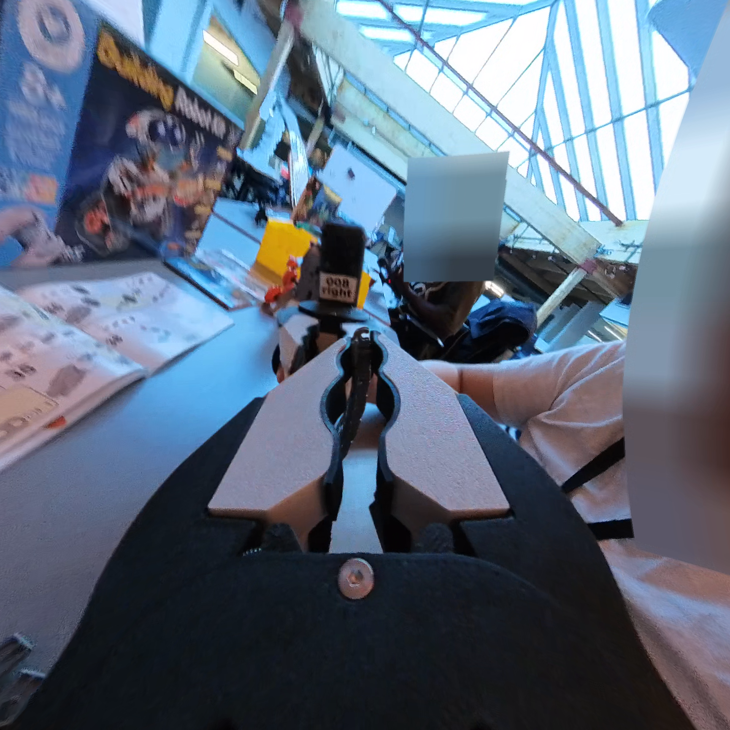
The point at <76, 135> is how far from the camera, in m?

0.267 m

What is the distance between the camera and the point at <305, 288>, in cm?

55.2 cm

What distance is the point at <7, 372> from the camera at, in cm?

19.4 cm

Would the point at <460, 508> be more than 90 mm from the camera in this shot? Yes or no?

no

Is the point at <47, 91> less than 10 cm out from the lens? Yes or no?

no

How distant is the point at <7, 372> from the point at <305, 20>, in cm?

737.6 cm

